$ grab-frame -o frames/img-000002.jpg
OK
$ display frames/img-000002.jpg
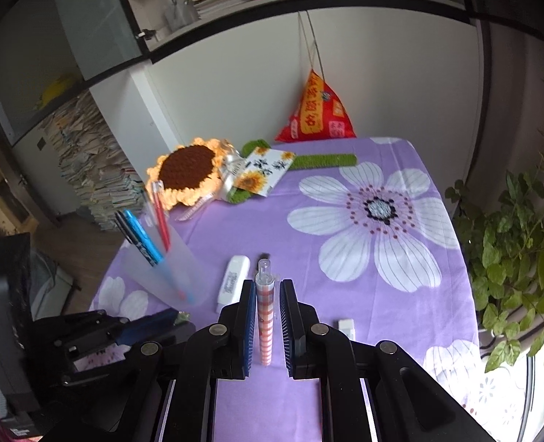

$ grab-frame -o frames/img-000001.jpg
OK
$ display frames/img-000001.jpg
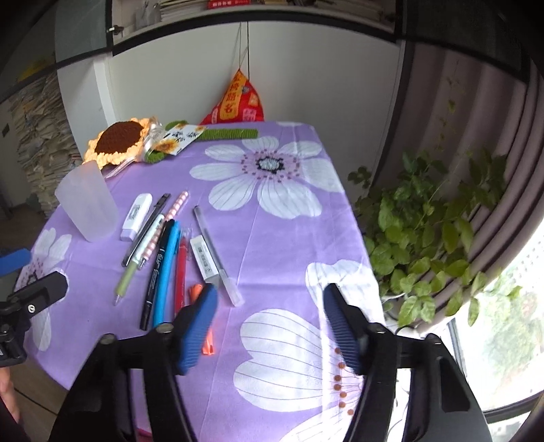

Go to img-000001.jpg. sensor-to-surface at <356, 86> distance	54.7 cm
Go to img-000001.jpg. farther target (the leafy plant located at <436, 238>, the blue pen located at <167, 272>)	The leafy plant
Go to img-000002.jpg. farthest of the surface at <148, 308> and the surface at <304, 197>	The surface at <304, 197>
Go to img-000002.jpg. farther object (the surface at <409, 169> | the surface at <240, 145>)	The surface at <240, 145>
